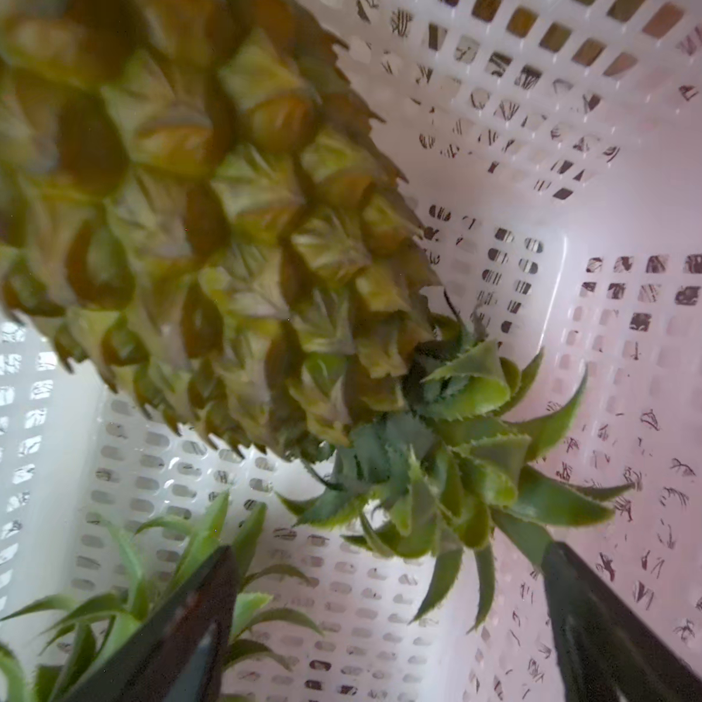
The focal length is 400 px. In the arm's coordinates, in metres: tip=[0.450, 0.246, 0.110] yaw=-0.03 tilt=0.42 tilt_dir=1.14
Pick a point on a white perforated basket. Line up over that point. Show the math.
White perforated basket: at (689, 183)
Spot straight below the gripper: (382, 531)
Offset right in the image ≈ 0.102 m
Offset up in the image ≈ 0.098 m
Image right, in the arm's axes = (cos(yaw), sin(yaw)) = (cos(-0.03), sin(-0.03)) = (1.000, -0.030)
Image up, in the arm's axes = (-sin(yaw), cos(yaw)) = (0.030, 1.000)
Move = offset right × image right + offset up × image up = 0.102 × (1.000, -0.030) + 0.098 × (0.030, 1.000) = (0.105, 0.095) m
New position = tip + move = (0.450, 0.246) + (0.105, 0.095) = (0.555, 0.341) m
Length of the move = √(0.105² + 0.095²) = 0.142 m
Lined up to begin with (within 0.02 m)? 0.142 ≥ 0.02, so no
